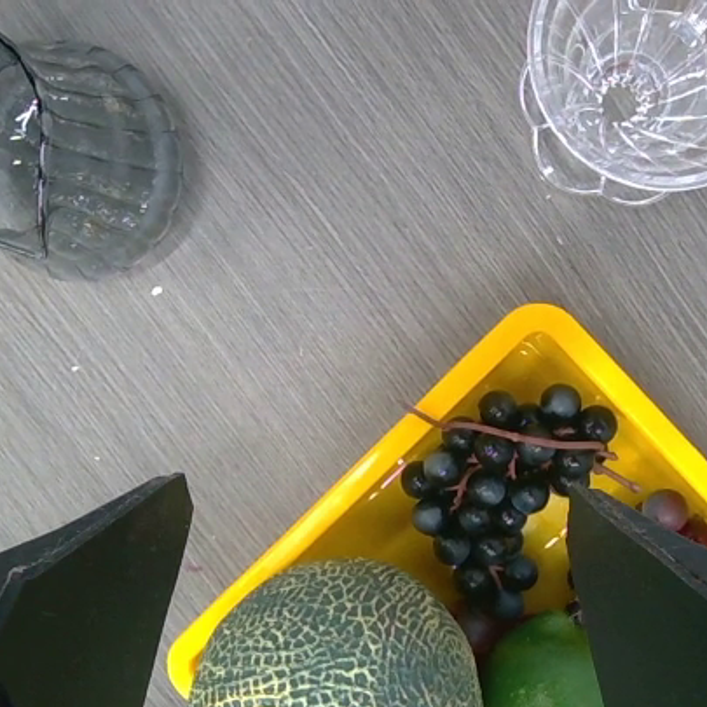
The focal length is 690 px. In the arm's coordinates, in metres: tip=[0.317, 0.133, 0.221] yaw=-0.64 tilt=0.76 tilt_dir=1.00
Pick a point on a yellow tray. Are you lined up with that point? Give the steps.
Yellow tray: pixel (536, 348)
Going straight down, the gripper lands at: (400, 422)
Offset right in the image ≈ 0.061 m
Offset up in the image ≈ 0.033 m
Image right, in the arm's axes = (cos(yaw), sin(yaw)) = (cos(-0.64), sin(-0.64)) = (0.802, -0.597)
Image up, in the arm's axes = (-sin(yaw), cos(yaw)) = (0.597, 0.802)
Move = offset right × image right + offset up × image up = 0.061 × (0.802, -0.597) + 0.033 × (0.597, 0.802) = (0.069, -0.010) m
Target = tip + move = (0.317, 0.133) + (0.069, -0.010) = (0.386, 0.123) m
Length of the move = √(0.069² + (-0.010)²) = 0.070 m
Lined up (within 0.02 m)? 0.070 ≥ 0.02, so no
